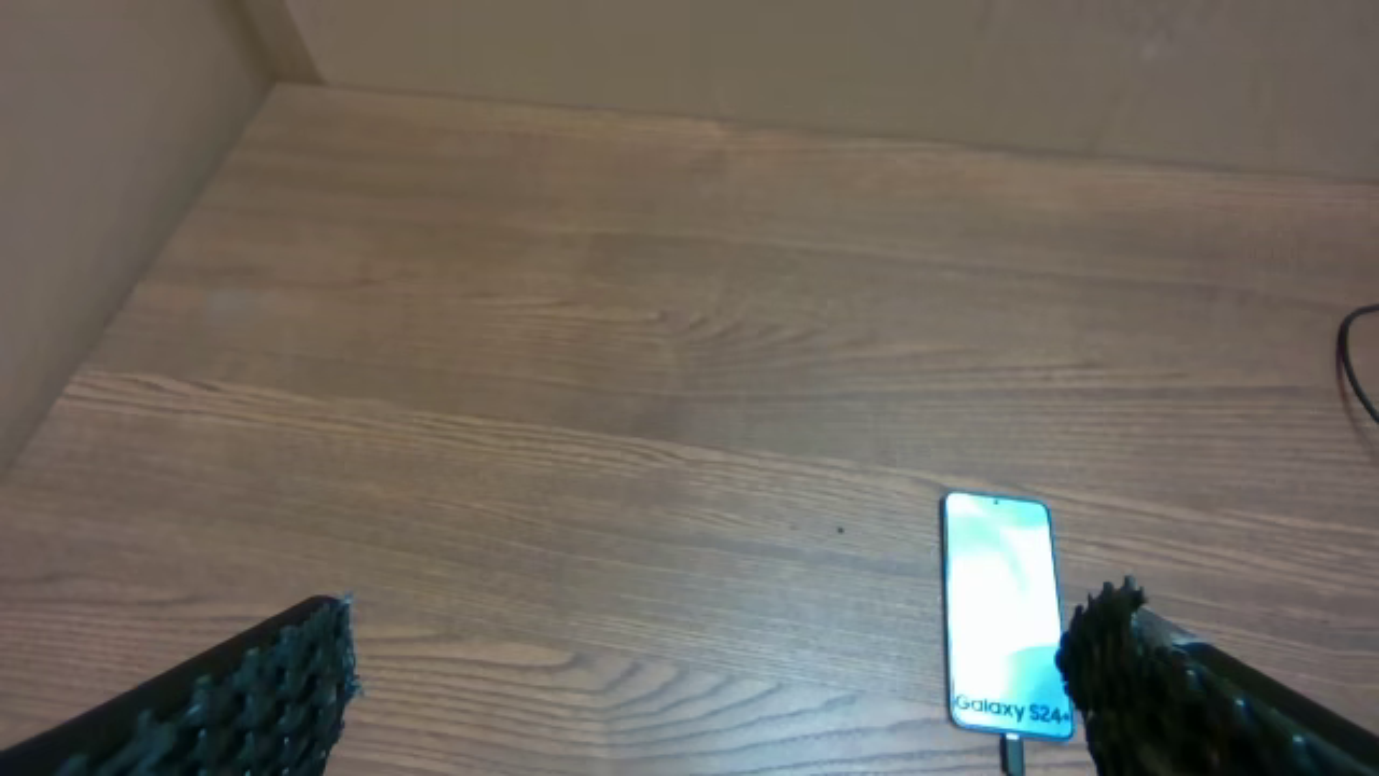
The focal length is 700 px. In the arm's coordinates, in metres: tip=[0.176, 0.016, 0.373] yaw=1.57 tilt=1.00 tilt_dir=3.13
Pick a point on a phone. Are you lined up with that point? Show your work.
Phone: pixel (1007, 699)
Going straight down, the gripper lands at: (670, 768)
Gap right in the picture: about 0.212 m
Gap up in the picture: about 0.039 m
Picture right, in the arm's axes = (cos(yaw), sin(yaw)) = (cos(1.57), sin(1.57)) = (0.001, 1.000)
Picture up, in the arm's axes = (-sin(yaw), cos(yaw)) = (-1.000, 0.001)
Move = gap right * picture right + gap up * picture up = 0.212 * (0.001, 1.000) + 0.039 * (-1.000, 0.001) = (-0.039, 0.212) m
Goal = tip + move = (0.176, 0.016) + (-0.039, 0.212) = (0.137, 0.228) m
Distance to move = sqrt((-0.039)^2 + 0.212^2) = 0.216 m
Lined up (within 0.02 m)? 0.216 >= 0.02, so no
